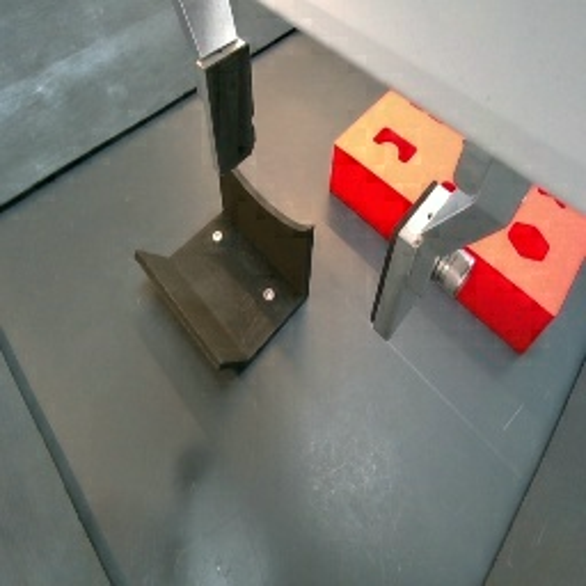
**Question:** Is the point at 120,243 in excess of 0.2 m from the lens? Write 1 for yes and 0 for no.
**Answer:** 1

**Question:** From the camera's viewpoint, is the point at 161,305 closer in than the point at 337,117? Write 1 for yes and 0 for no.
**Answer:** 1

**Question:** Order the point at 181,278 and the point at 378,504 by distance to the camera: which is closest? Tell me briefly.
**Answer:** The nearer one is the point at 378,504.

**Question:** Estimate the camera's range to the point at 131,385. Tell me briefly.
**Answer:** About 0.303 m from the camera.

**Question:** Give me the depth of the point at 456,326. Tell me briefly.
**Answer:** Looks like 0.334 m.

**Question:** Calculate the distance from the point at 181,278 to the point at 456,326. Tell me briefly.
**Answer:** About 0.262 m apart.

